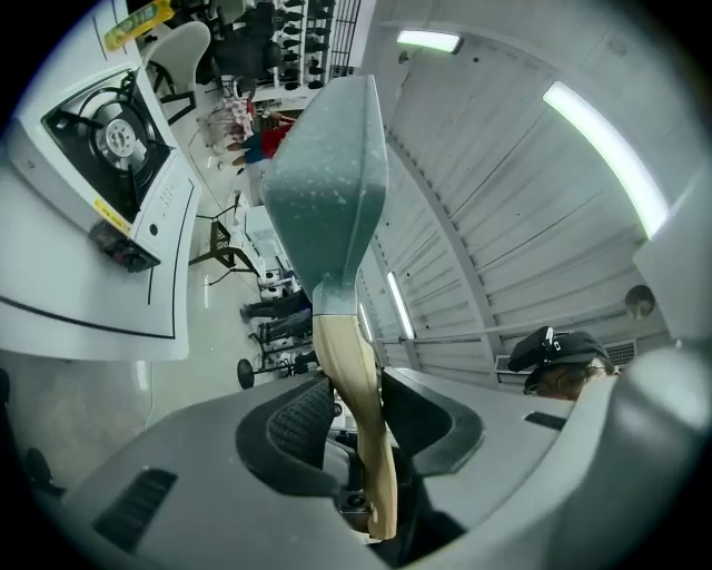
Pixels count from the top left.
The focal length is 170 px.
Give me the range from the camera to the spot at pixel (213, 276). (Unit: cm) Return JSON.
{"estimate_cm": 170.2}
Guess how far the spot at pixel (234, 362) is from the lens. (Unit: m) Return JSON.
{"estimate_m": 1.687}
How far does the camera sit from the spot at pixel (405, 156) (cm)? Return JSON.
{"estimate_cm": 219.1}
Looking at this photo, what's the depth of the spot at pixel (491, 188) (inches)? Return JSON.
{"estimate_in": 48.9}
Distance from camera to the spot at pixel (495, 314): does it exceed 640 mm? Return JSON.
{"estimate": true}
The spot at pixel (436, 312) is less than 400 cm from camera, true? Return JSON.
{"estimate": true}
